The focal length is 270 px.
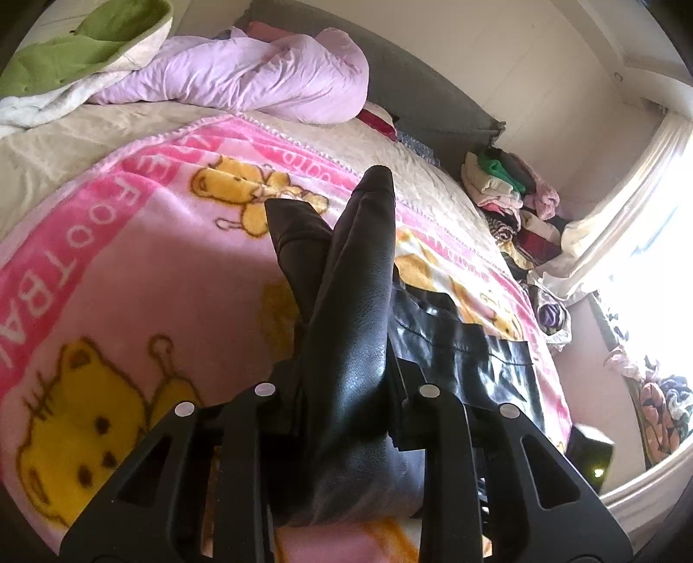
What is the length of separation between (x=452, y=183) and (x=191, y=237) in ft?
5.187

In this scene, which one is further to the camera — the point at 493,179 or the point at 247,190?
the point at 493,179

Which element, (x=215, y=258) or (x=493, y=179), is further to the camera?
(x=493, y=179)

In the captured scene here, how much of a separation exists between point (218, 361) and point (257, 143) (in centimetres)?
42.1

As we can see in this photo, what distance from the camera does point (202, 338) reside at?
188mm

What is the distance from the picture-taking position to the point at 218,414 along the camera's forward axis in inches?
2.73

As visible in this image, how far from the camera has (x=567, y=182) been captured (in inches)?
71.01

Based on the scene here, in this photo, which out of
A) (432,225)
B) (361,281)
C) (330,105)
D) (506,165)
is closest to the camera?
(361,281)

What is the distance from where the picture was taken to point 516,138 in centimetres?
168.9

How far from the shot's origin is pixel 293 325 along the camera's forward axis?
0.246 metres

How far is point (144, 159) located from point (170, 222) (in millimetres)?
134

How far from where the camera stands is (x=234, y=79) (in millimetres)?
503

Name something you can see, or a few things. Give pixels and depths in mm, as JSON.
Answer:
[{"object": "pink blanket", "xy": [130, 268], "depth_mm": 179}, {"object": "black jacket", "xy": [360, 303], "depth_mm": 99}]

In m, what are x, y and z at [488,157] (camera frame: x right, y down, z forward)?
(0.962, -0.800, 1.493)

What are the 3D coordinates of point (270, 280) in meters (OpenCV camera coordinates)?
(-0.078, 0.004, 0.268)

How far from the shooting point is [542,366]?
1.607ft

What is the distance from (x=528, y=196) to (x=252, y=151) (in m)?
1.749

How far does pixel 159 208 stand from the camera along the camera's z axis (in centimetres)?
23.5
